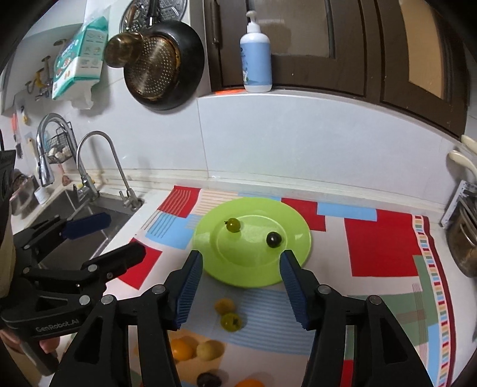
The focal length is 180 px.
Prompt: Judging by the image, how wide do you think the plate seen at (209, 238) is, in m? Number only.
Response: 0.22

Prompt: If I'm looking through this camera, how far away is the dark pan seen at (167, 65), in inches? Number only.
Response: 10

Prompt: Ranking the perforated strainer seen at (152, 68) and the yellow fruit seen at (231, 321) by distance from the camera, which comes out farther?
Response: perforated strainer

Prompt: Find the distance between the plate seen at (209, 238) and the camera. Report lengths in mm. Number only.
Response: 339

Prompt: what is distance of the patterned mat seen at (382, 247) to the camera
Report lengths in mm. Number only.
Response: 290

